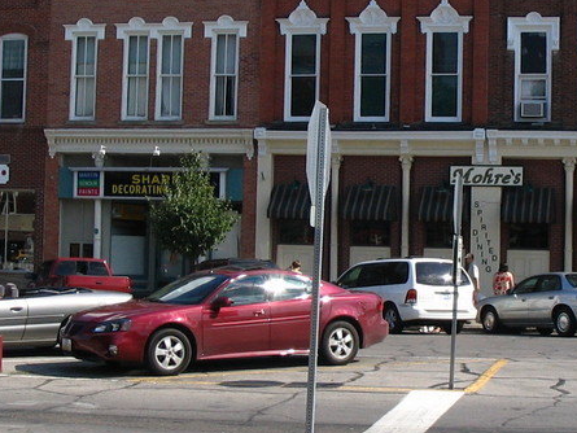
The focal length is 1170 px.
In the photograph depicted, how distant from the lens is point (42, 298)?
1898cm

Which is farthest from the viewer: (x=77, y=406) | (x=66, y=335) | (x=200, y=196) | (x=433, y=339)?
(x=200, y=196)

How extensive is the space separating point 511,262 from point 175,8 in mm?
12037

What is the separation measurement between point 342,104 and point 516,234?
6.01 m

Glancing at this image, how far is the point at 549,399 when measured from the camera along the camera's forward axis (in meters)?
14.3

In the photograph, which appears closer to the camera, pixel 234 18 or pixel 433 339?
pixel 433 339

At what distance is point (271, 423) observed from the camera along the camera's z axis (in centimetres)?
1258

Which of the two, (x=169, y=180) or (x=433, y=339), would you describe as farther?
(x=169, y=180)

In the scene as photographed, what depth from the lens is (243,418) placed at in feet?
42.4

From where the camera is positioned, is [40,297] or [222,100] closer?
[40,297]

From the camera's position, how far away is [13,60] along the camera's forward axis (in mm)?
35084

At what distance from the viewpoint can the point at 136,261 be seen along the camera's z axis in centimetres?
3454

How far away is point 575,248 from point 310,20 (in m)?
9.70

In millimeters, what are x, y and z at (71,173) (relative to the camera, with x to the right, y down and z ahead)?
(-6358, -1289, 34470)

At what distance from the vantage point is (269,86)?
3296cm

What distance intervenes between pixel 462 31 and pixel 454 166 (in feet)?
12.3

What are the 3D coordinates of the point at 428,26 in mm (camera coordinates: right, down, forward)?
(3893, -5282, 32117)

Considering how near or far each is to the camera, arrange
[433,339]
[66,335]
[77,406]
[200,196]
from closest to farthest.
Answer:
1. [77,406]
2. [66,335]
3. [433,339]
4. [200,196]

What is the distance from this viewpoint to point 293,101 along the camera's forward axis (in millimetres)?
33111

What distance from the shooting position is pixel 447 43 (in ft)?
105

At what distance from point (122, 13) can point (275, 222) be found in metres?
7.69

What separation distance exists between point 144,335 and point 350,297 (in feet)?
11.3

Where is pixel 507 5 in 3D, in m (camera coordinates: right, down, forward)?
(6.04, -5.81, 31.77)
